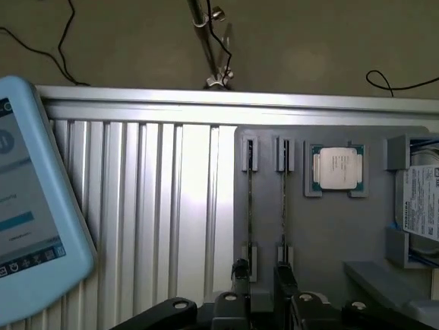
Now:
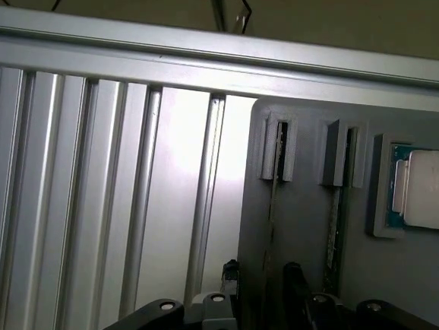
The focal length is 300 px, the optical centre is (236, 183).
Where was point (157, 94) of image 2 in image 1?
[180, 128]
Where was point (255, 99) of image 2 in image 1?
[236, 127]
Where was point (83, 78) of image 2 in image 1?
[137, 123]
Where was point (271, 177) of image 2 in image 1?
[246, 169]
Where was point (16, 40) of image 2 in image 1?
[97, 105]
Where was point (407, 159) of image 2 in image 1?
[319, 153]
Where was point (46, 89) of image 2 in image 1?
[116, 132]
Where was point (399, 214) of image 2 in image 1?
[318, 183]
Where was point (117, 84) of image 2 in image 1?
[157, 125]
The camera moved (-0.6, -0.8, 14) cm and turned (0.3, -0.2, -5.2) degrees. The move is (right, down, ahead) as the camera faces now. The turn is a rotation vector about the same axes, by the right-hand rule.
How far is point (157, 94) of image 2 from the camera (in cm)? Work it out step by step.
Match in image 1: (180, 128)
Lens distortion: small
With the camera's turn undone = (180, 128) rotated by (-0.3, 0.2, 5.2) degrees = (186, 125)
Parallax in y = 125 − 94 = 31 px
Pixels from centre = 125 − 183 = -58 px
Depth = (focal length × move down − pixels from centre × move ahead) / parallax = (300 × (-0.8) − (-58) × 14) / 31 = (-240 − (-812)) / 31 = 572 / 31 = 18.5 cm
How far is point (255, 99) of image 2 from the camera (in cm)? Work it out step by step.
Match in image 1: (236, 127)
Lens distortion: small
With the camera's turn undone = (236, 127) rotated by (-0.3, 0.2, 5.2) degrees = (242, 129)
Parallax in y = 129 − 99 = 30 px
Pixels from centre = 129 − 183 = -54 px
Depth = (focal length × move down − pixels from centre × move ahead) / parallax = (300 × (-0.8) − (-54) × 14) / 30 = (-240 − (-756)) / 30 = 516 / 30 = 17.2 cm
